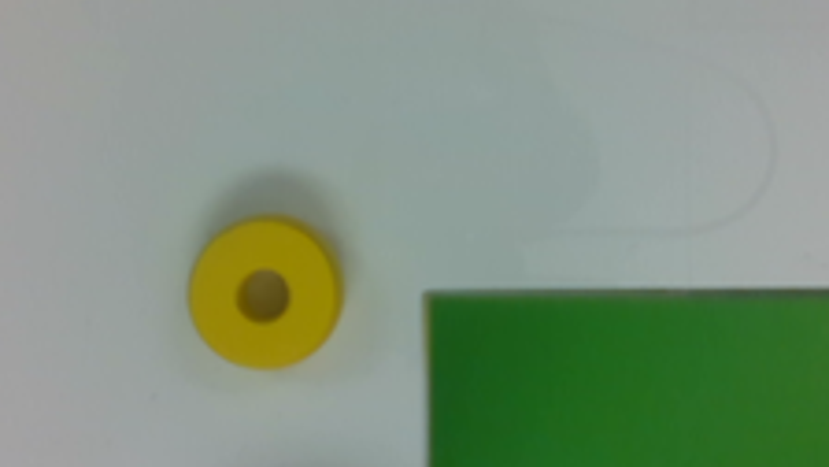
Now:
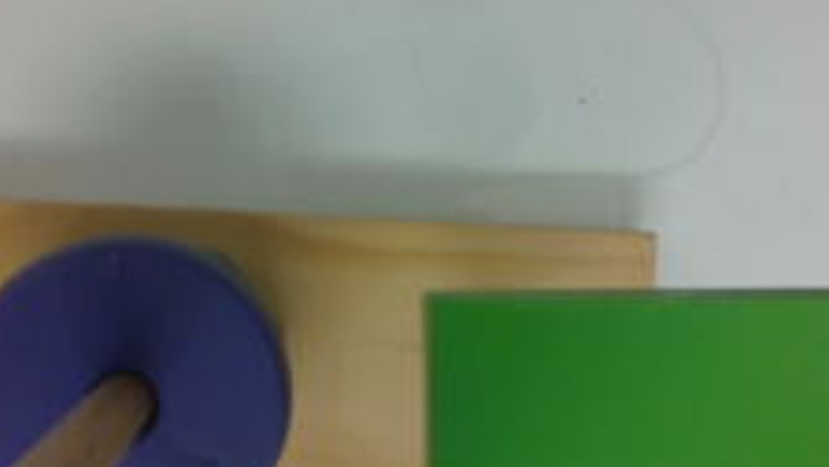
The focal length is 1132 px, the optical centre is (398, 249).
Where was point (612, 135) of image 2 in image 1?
out of view
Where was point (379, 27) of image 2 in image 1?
hidden
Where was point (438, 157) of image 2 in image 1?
out of view
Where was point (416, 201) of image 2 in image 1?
out of view
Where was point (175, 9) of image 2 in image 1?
[298, 439]
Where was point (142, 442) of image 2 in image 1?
out of view
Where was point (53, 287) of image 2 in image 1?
out of view
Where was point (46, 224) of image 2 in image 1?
out of view
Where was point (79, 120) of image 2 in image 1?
out of view
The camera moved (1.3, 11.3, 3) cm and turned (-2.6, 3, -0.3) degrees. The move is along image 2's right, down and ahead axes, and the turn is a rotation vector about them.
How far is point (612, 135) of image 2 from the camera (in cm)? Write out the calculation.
Same point in image 1: out of view, so can't triangulate
Estimated depth ≈ 33.6 cm
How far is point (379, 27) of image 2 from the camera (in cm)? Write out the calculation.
Same point in image 1: hidden, so can't triangulate
Estimated depth ≈ 33.2 cm
